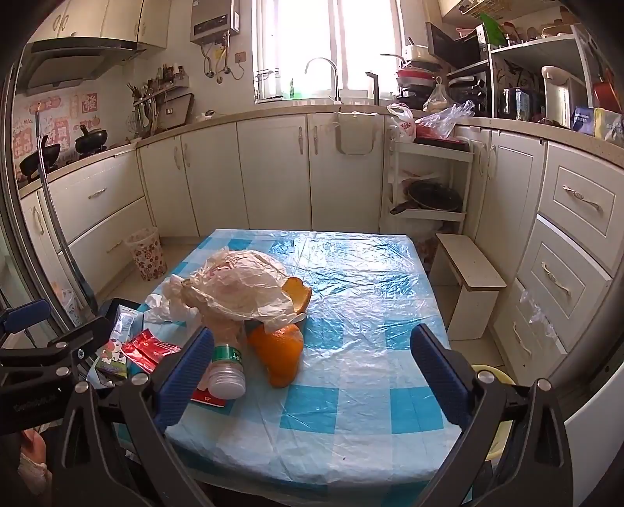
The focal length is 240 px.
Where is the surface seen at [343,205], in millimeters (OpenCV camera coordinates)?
(162, -293, 1225)

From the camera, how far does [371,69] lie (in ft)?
4.208

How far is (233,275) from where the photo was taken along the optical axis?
0.906 ft

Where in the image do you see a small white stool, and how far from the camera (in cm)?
(468, 289), 63.0 cm

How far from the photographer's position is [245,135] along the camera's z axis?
3.562ft

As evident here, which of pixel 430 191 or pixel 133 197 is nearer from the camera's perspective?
pixel 430 191

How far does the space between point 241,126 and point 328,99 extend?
0.702 metres

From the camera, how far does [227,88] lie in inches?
53.52

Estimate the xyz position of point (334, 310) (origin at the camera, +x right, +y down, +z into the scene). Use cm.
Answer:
(3.2, 7.2, 35.1)

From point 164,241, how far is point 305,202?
107.1cm

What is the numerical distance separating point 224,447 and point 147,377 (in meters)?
0.179

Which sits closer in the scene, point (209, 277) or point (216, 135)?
point (209, 277)

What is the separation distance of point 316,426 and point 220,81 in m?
2.014

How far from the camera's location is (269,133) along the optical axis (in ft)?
3.510

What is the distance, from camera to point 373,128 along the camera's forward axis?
900mm

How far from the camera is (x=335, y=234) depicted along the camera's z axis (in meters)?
0.561

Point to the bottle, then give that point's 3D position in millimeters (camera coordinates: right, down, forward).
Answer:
(228, 371), at (-84, 109, 213)

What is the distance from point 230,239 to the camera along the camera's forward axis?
56.6 cm

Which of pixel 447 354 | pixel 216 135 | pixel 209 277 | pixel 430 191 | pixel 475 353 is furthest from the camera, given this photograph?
pixel 216 135
